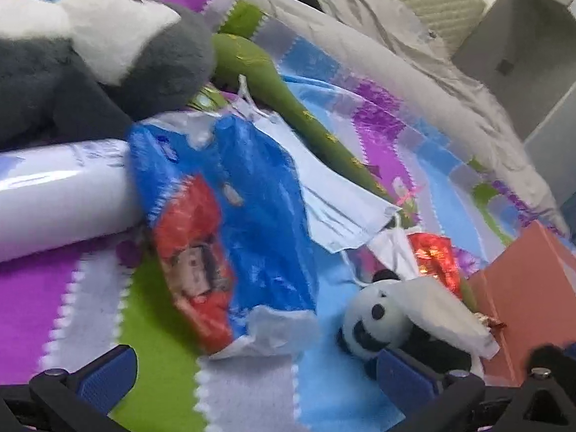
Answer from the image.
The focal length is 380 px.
**Question:** Tell me how long the blue snack bag at pixel column 219, row 191 is, end to end. Use centimetres.
**Answer:** Approximately 14.5 cm

